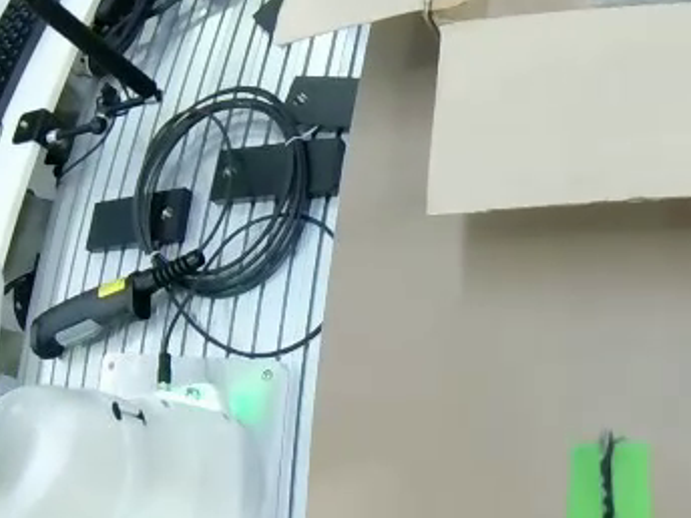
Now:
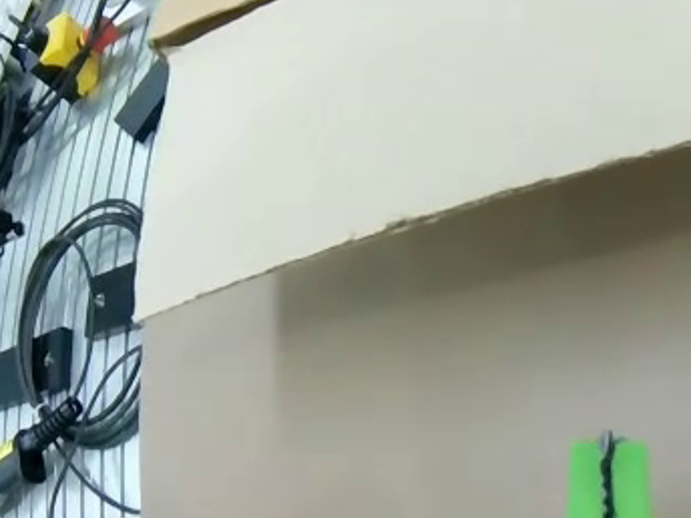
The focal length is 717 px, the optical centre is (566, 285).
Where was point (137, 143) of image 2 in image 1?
[272, 40]
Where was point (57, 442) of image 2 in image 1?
[168, 287]
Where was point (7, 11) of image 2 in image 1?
out of view
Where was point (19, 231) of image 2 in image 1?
[157, 98]
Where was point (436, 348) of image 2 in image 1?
[585, 263]
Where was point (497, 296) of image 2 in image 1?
[631, 237]
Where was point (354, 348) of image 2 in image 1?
[524, 252]
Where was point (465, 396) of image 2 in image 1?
[601, 297]
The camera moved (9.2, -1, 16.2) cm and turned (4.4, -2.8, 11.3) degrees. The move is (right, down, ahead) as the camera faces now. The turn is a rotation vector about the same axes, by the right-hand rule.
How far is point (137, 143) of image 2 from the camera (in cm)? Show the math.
In image 1: (272, 40)
Lens distortion: too large to triangulate
Depth ≈ 63.2 cm
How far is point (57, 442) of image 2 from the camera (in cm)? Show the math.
In image 1: (168, 287)
Lens distortion: too large to triangulate
Depth ≈ 52.1 cm
